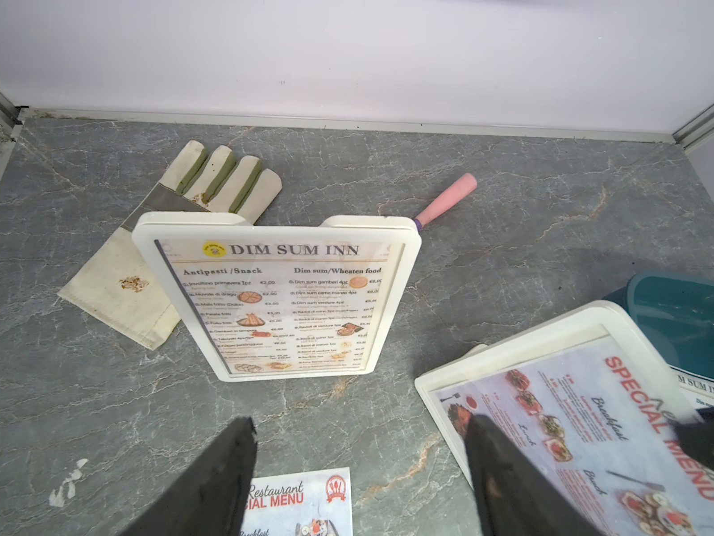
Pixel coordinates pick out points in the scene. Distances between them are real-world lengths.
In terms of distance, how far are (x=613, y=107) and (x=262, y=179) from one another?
63.4cm

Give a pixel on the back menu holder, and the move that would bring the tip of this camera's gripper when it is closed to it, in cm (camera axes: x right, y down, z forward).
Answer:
(279, 375), offset (-8.5, 6.1, 23.6)

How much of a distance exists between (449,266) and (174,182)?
0.39 meters

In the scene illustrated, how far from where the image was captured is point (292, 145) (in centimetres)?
46.3

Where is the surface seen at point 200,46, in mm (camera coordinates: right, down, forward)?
(-205, -272, 388)

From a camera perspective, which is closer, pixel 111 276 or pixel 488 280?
pixel 111 276

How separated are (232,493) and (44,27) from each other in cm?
55.3

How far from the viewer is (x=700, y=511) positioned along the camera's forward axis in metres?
0.18

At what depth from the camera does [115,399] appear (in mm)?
313

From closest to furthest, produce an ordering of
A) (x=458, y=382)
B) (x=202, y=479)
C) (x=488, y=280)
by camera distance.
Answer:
(x=202, y=479) → (x=458, y=382) → (x=488, y=280)

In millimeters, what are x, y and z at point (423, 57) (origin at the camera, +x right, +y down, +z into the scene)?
(95, -282, 427)

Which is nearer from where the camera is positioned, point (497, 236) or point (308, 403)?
point (308, 403)

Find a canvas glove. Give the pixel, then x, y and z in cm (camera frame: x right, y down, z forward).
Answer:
[133,282], at (-26.2, 1.6, 35.1)

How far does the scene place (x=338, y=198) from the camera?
0.44 meters

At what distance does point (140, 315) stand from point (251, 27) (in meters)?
0.35

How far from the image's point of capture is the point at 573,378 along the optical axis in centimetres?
21.1

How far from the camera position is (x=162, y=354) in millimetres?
333

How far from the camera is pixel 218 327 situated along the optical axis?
0.24 m

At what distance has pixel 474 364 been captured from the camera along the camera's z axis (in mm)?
277
